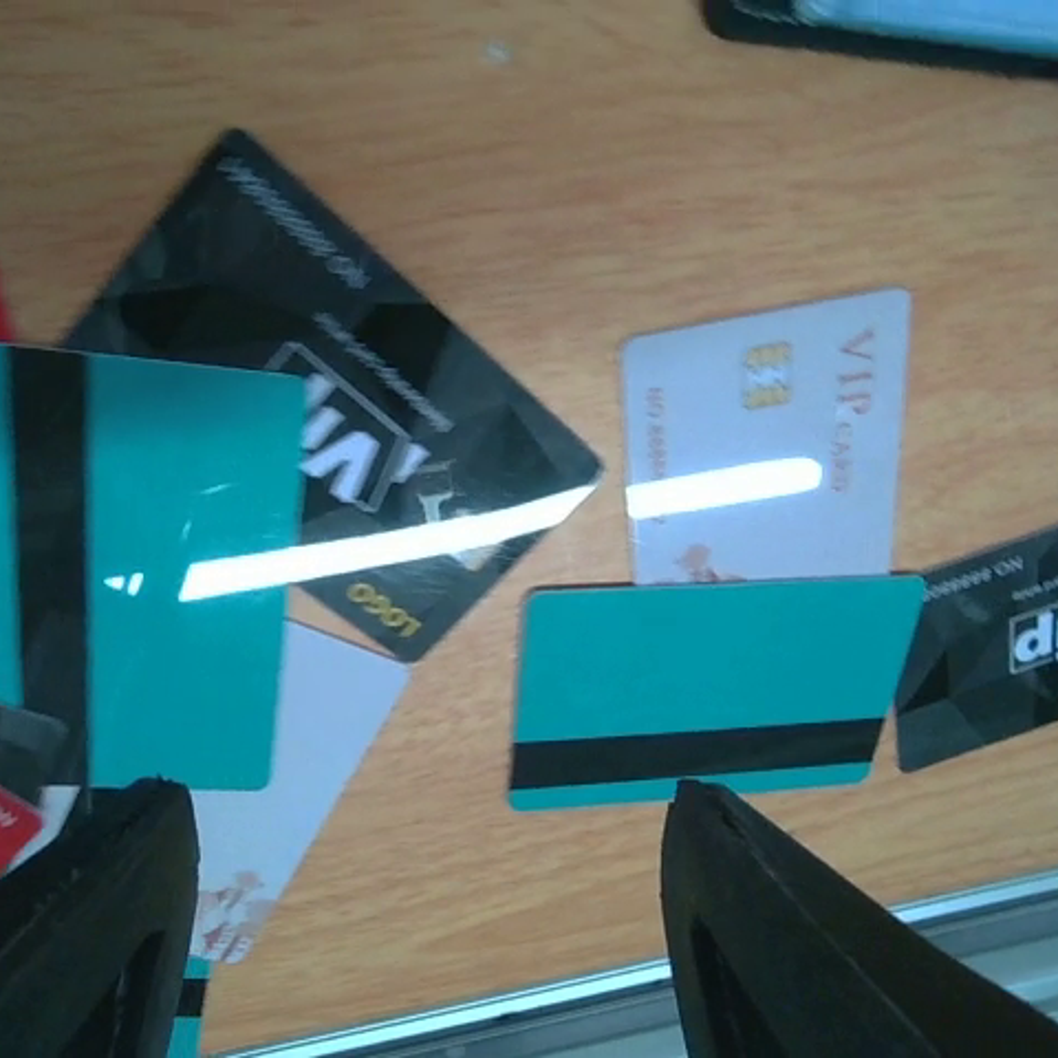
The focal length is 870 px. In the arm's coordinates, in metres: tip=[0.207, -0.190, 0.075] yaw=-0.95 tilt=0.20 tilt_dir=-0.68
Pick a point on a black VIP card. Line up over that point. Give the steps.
Black VIP card: pixel (384, 474)
Spot straight below the gripper: (361, 564)
Gap right in the picture ≈ 0.004 m
Gap up in the picture ≈ 0.017 m
Picture right, in the arm's axes = (cos(yaw), sin(yaw)) = (cos(-0.95), sin(-0.95)) = (0.582, -0.813)
Picture up, in the arm's axes = (-sin(yaw), cos(yaw)) = (0.813, 0.582)
Move = gap right * picture right + gap up * picture up = 0.004 * (0.582, -0.813) + 0.017 * (0.813, 0.582) = (0.016, 0.007) m
Target = tip + move = (0.207, -0.190) + (0.016, 0.007) = (0.223, -0.183) m
Length of the move = sqrt(0.016^2 + 0.007^2) = 0.017 m
Lined up to begin with (within 0.02 m)? 0.017 < 0.02, so yes
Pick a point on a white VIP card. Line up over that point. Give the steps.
White VIP card: pixel (761, 430)
Spot straight below the gripper: (361, 564)
Gap right in the picture ≈ 0.075 m
Gap up in the picture ≈ 0.022 m
Picture right, in the arm's axes = (cos(yaw), sin(yaw)) = (cos(-0.95), sin(-0.95)) = (0.582, -0.813)
Picture up, in the arm's axes = (-sin(yaw), cos(yaw)) = (0.813, 0.582)
Move = gap right * picture right + gap up * picture up = 0.075 * (0.582, -0.813) + 0.022 * (0.813, 0.582) = (0.062, -0.048) m
Target = tip + move = (0.207, -0.190) + (0.062, -0.048) = (0.269, -0.238) m
Length of the move = sqrt(0.062^2 + (-0.048)^2) = 0.078 m
Lined up to begin with (within 0.02 m)? 0.078 >= 0.02, so no
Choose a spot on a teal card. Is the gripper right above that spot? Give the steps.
Teal card: pixel (133, 565)
Spot straight below the gripper: (361, 564)
Gap right in the picture ≈ -0.040 m
Gap up in the picture ≈ 0.003 m
Picture right, in the arm's axes = (cos(yaw), sin(yaw)) = (cos(-0.95), sin(-0.95)) = (0.582, -0.813)
Picture up, in the arm's axes = (-sin(yaw), cos(yaw)) = (0.813, 0.582)
Move = gap right * picture right + gap up * picture up = -0.040 * (0.582, -0.813) + 0.003 * (0.813, 0.582) = (-0.021, 0.034) m
Target = tip + move = (0.207, -0.190) + (-0.021, 0.034) = (0.186, -0.156) m
Length of the move = sqrt((-0.021)^2 + 0.034^2) = 0.040 m
Lined up (within 0.02 m)? 0.040 >= 0.02, so no
